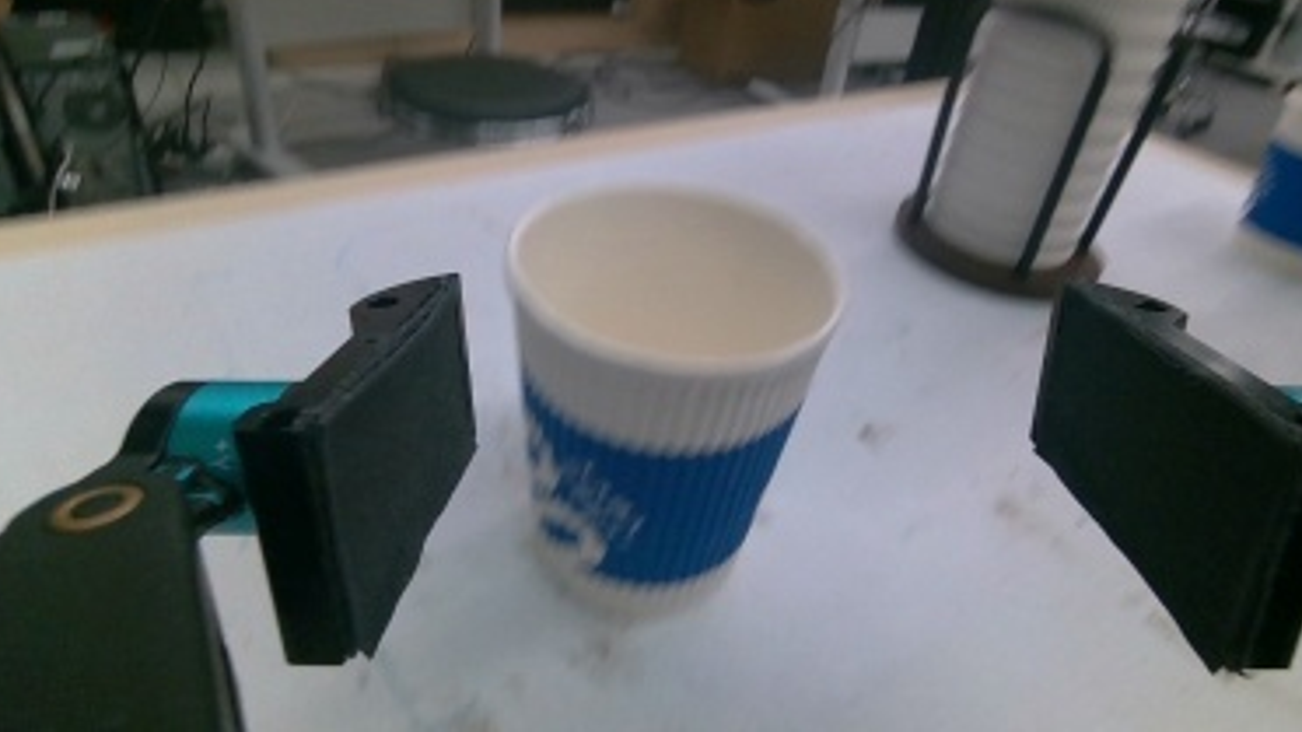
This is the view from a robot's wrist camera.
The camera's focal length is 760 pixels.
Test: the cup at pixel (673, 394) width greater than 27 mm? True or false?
True
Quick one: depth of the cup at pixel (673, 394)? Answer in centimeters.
It's about 15.0 cm away.
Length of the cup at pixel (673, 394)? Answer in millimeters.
That's around 101 mm.
